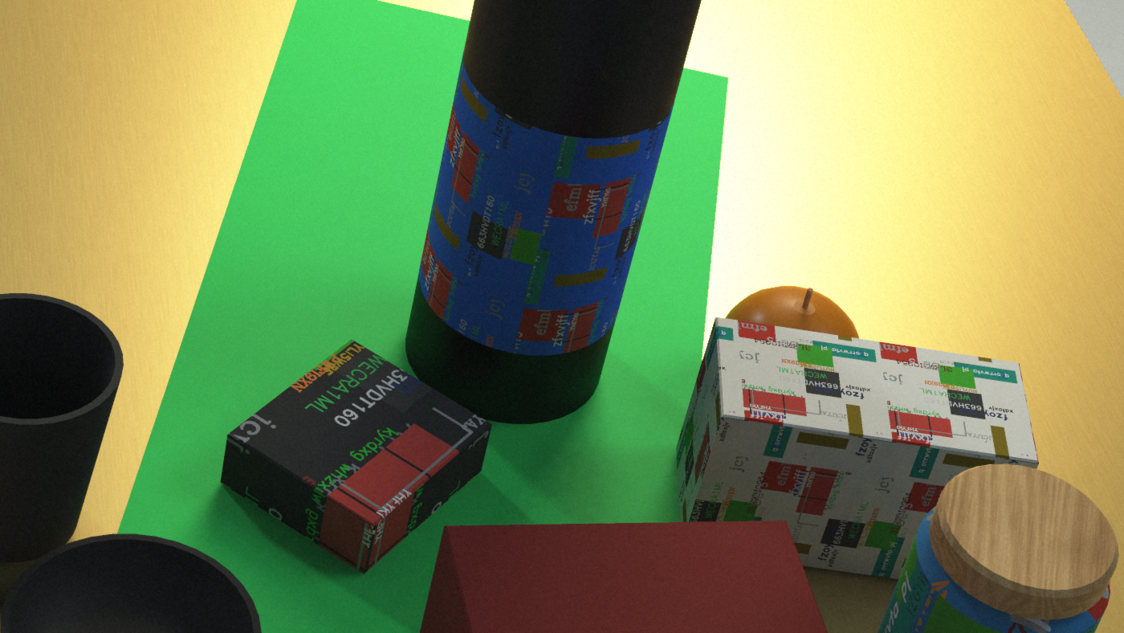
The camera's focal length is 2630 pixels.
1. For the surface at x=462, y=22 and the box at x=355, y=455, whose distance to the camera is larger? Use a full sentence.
Measured from the camera, the farther of the surface at x=462, y=22 and the box at x=355, y=455 is the surface at x=462, y=22.
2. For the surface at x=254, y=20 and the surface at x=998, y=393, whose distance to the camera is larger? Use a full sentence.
Measured from the camera, the farther of the surface at x=254, y=20 and the surface at x=998, y=393 is the surface at x=254, y=20.
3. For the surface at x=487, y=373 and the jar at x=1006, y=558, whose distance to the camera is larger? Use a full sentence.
Measured from the camera, the farther of the surface at x=487, y=373 and the jar at x=1006, y=558 is the surface at x=487, y=373.
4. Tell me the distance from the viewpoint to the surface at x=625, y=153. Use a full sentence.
From the viewpoint of this photo, the surface at x=625, y=153 is 104.7 cm away.
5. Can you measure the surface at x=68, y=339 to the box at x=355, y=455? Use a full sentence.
The 3D distance between the surface at x=68, y=339 and the box at x=355, y=455 comes to 12.4 cm.
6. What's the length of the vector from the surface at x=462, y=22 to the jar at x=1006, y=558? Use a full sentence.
The distance separating the surface at x=462, y=22 and the jar at x=1006, y=558 is roughly 54.2 cm.
